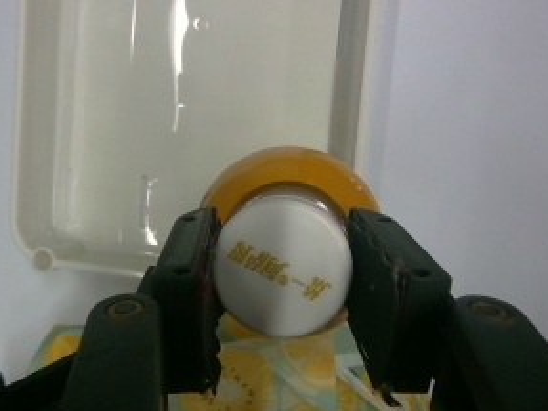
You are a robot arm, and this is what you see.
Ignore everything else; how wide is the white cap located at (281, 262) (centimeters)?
3.0 cm.
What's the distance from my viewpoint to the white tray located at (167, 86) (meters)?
0.269 m.
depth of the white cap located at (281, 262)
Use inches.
3.6 in.
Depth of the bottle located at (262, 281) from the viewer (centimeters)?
9.2 cm.
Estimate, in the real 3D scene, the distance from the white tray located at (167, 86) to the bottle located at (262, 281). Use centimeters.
21.2 cm.
